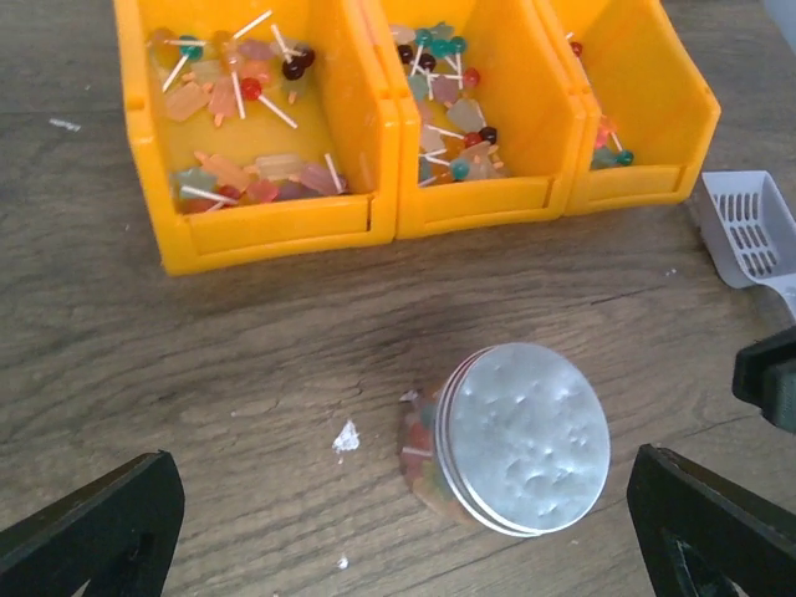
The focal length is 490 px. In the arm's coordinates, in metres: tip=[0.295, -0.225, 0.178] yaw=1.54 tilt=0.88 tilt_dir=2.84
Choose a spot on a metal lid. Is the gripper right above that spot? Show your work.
Metal lid: pixel (520, 429)
Going straight down, the gripper lands at: (302, 499)
Offset right in the picture ~ 0.084 m
Offset up in the picture ~ 0.027 m
Picture right, in the arm's axes = (cos(yaw), sin(yaw)) = (cos(1.54), sin(1.54)) = (0.031, 1.000)
Picture up, in the arm's axes = (-sin(yaw), cos(yaw)) = (-1.000, 0.031)
Move = offset right * picture right + offset up * picture up = 0.084 * (0.031, 1.000) + 0.027 * (-1.000, 0.031) = (-0.024, 0.085) m
Goal = tip + move = (0.295, -0.225) + (-0.024, 0.085) = (0.271, -0.140) m
Distance to move = sqrt((-0.024)**2 + 0.085**2) = 0.088 m
Lined up (within 0.02 m)? 0.088 >= 0.02, so no
